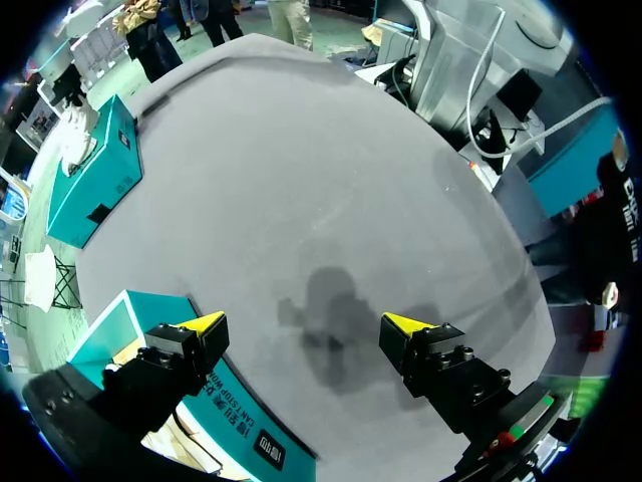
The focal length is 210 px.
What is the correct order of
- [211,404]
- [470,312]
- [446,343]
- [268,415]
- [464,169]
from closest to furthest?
[446,343] → [211,404] → [268,415] → [470,312] → [464,169]

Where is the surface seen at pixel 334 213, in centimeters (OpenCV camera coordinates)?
(3.3, -4.4, 34.0)

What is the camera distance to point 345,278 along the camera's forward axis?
1.022ft

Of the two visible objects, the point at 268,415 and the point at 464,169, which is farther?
the point at 464,169

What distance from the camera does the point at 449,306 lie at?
0.973ft

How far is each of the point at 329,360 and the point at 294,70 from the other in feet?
2.265

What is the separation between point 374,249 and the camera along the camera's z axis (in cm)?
32.4

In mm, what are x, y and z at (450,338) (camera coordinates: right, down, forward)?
(56, 40, 67)

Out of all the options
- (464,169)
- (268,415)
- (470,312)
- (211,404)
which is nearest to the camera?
(211,404)

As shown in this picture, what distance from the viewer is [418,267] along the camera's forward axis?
0.316m

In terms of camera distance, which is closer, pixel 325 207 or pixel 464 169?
pixel 325 207

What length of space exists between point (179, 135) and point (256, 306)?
17.51 inches

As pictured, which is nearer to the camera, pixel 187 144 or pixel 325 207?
pixel 325 207

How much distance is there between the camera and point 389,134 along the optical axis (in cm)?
39.2

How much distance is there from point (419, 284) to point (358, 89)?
47.6 cm

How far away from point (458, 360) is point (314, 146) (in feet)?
1.297

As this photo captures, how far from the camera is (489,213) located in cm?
34.5

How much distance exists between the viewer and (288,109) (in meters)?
0.409

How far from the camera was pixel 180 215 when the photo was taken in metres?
0.338

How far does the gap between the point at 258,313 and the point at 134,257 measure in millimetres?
288

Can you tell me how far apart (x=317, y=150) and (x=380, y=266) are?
23.9 centimetres

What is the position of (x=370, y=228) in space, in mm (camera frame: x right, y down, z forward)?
(91, -19, 333)

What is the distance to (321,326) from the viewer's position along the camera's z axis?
0.291 meters
